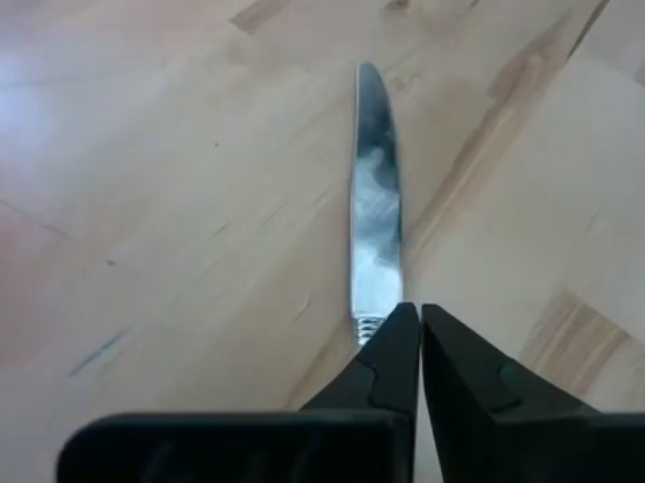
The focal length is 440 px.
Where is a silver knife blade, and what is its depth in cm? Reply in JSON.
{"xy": [374, 203], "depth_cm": 16.4}
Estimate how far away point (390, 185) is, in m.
0.17
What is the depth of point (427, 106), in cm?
19.0
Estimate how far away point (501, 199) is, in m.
0.18
